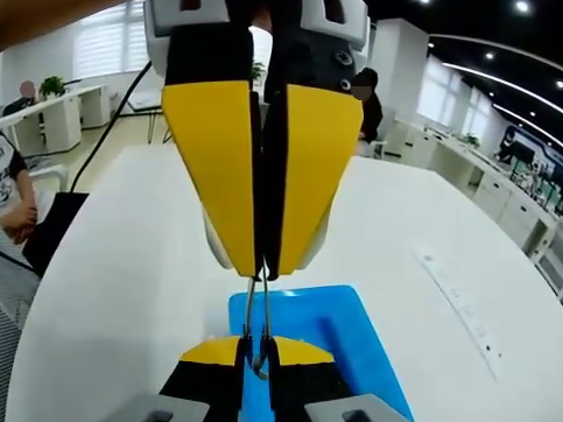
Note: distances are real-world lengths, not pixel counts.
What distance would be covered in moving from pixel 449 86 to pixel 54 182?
607.8cm

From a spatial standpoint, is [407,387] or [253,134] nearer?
[253,134]

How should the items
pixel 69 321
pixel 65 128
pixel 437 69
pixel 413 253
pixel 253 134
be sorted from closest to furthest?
pixel 253 134 → pixel 69 321 → pixel 413 253 → pixel 65 128 → pixel 437 69

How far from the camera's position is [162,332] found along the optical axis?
7.67 inches

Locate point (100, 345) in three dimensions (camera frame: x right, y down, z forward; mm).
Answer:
(-168, 126, 160)

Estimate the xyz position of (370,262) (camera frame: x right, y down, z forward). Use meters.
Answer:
(0.133, 0.075, 0.345)

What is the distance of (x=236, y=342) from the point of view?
9.1 cm

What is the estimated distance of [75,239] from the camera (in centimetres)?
25.9

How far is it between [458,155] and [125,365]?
3441mm

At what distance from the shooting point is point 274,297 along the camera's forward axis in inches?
8.03

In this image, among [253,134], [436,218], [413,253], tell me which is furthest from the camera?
[436,218]

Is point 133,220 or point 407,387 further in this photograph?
point 133,220

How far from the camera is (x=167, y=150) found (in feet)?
1.87

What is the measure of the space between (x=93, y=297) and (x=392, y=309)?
35.8cm

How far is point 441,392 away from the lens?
174 millimetres

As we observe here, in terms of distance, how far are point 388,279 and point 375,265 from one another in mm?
31

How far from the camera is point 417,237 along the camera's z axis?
43.8 centimetres

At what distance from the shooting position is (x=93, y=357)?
0.15m

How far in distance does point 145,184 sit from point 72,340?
1.059 ft

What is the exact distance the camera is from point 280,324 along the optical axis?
22.7 centimetres

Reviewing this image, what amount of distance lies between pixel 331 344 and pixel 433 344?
0.473ft

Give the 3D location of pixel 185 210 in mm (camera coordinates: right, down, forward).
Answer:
(-151, -2, 371)
